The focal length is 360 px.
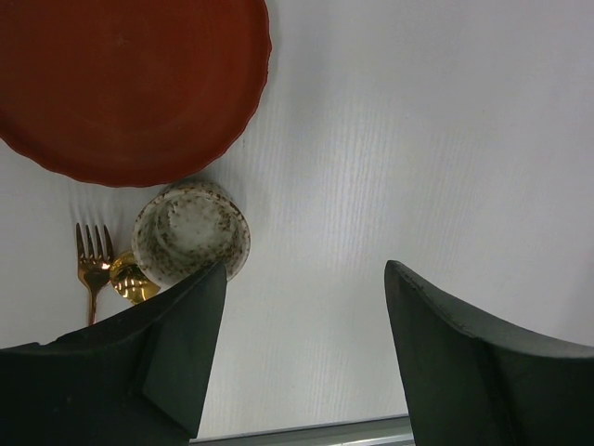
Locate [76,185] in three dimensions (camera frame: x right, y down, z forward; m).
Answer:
(-0.150, -0.025, 0.239)

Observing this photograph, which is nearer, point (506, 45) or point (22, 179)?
point (22, 179)

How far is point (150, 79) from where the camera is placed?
0.226 metres

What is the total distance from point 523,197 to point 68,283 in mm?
378

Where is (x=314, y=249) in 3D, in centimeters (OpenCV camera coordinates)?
(1.0, 2.1, 29.4)

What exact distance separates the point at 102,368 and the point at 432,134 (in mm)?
273

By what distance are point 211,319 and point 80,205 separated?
0.567 ft

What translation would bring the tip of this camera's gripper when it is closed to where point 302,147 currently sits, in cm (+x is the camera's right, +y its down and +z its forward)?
(-0.1, -7.4, 11.3)

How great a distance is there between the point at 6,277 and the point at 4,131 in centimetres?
10.4

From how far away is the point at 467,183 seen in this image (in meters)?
0.302

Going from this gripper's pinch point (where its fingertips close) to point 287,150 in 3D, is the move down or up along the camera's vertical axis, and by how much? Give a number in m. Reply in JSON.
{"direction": "up", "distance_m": 0.071}

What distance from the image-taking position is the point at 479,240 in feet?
1.068

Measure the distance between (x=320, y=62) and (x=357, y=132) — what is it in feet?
0.181

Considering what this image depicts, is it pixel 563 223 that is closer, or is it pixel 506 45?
pixel 506 45

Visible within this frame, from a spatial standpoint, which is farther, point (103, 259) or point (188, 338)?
point (103, 259)

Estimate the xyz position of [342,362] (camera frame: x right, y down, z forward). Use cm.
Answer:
(3.8, 13.2, 34.4)

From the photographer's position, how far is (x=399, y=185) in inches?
11.37

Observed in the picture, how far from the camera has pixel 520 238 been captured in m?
0.335

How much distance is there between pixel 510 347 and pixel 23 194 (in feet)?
0.921

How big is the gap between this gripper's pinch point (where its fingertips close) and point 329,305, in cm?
17.7

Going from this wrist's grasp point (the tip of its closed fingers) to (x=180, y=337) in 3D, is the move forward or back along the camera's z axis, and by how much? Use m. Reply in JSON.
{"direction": "back", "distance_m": 0.052}

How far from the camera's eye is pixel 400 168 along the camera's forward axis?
0.284 meters

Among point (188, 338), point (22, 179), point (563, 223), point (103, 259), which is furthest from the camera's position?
point (563, 223)

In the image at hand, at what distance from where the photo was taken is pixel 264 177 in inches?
10.39

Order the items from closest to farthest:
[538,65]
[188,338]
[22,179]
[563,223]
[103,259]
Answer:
[188,338] < [22,179] < [103,259] < [538,65] < [563,223]

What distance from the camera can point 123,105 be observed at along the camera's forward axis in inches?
8.98

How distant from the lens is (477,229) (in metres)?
0.321
